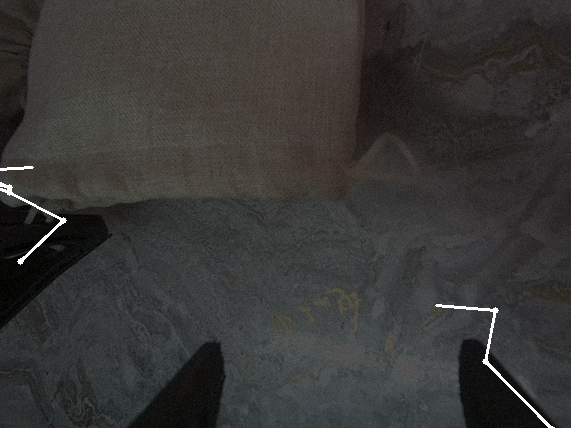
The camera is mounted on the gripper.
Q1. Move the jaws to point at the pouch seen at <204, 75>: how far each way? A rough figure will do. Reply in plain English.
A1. Go 57 mm left and 54 mm up.

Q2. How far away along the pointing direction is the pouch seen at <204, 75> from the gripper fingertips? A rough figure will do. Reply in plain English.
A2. That'd be 84 mm.

